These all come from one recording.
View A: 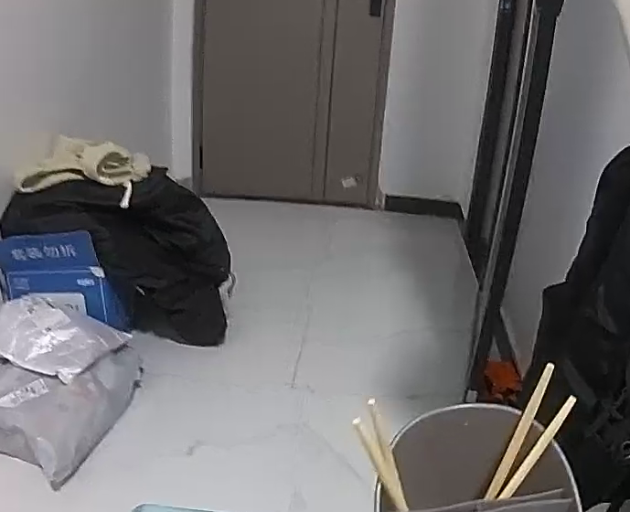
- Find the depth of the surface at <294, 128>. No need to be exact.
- roughly 253 cm
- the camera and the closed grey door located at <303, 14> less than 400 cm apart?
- yes
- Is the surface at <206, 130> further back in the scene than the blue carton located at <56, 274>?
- yes
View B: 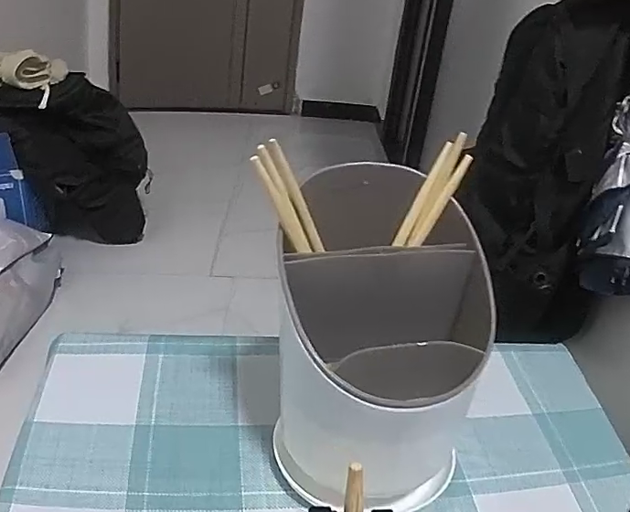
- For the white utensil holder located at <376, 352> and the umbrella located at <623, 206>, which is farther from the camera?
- the umbrella
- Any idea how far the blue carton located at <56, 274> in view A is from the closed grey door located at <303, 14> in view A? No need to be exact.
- roughly 164 cm
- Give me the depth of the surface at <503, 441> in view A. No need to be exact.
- roughly 28 cm
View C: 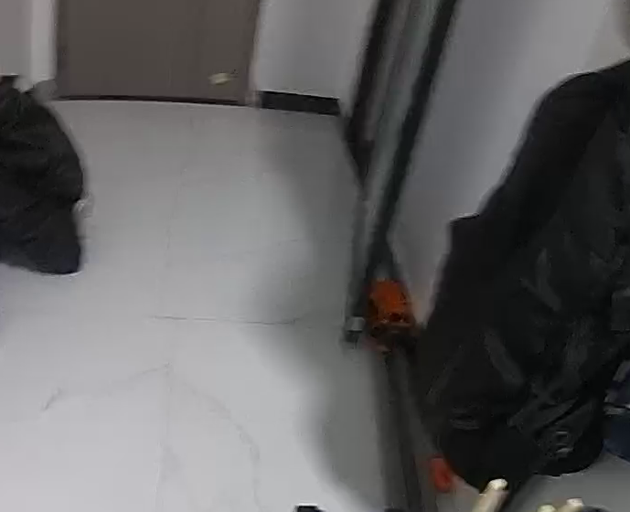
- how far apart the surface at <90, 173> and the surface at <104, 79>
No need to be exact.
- roughly 80 cm
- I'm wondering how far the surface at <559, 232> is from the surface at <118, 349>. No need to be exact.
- roughly 89 cm
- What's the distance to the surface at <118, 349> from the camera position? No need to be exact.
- roughly 105 cm
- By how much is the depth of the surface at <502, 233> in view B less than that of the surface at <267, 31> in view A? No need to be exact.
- 177 cm
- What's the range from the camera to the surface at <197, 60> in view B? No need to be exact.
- roughly 246 cm
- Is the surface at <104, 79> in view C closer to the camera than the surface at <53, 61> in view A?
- no
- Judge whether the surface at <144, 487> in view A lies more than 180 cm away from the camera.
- no
